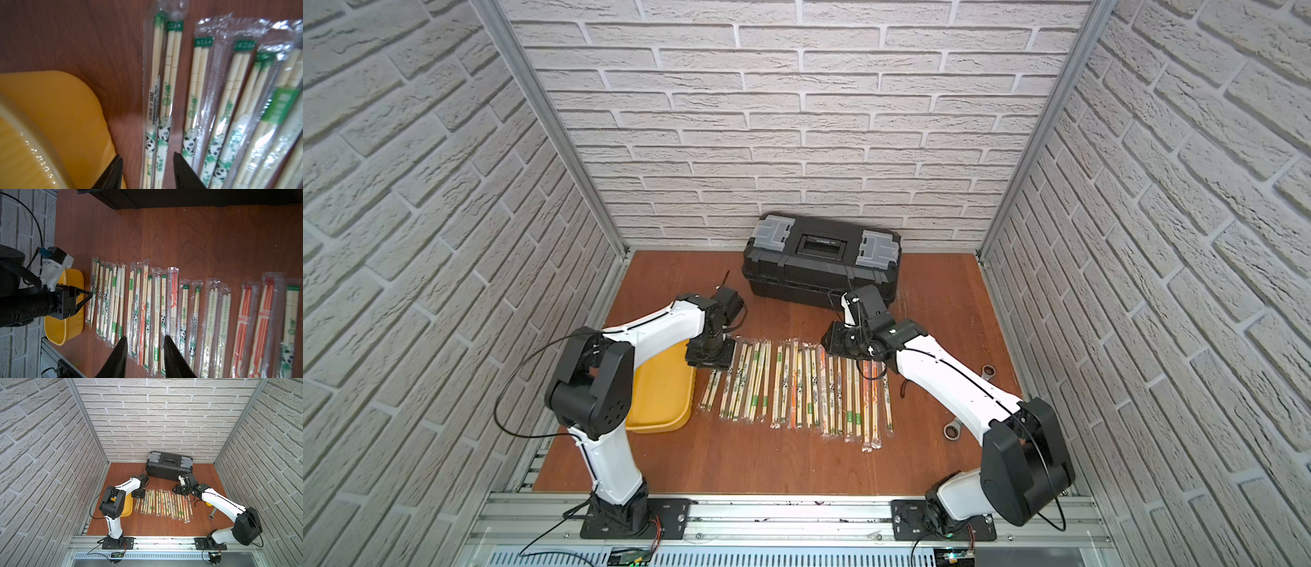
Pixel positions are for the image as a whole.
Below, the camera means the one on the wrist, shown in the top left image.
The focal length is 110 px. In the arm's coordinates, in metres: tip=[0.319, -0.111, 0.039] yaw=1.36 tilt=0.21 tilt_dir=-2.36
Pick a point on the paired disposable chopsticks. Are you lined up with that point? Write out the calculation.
Paired disposable chopsticks: at (165, 98)
Spot straight below the gripper: (153, 137)
Error right in the picture ≈ 0.010 m
Error up in the picture ≈ 0.043 m
Picture right, in the arm's axes = (cos(yaw), sin(yaw)) = (cos(1.36), sin(1.36)) = (0.209, 0.978)
Picture up, in the arm's axes = (-sin(yaw), cos(yaw)) = (-0.978, 0.209)
Move = error right × picture right + error up × picture up = 0.010 × (0.209, 0.978) + 0.043 × (-0.978, 0.209) = (-0.040, 0.019) m
New position = tip + move = (0.319, -0.111) + (-0.040, 0.019) = (0.279, -0.092) m
Distance to move = √((-0.040)² + 0.019²) = 0.044 m
Lined up (within 0.02 m)? 0.044 ≥ 0.02, so no
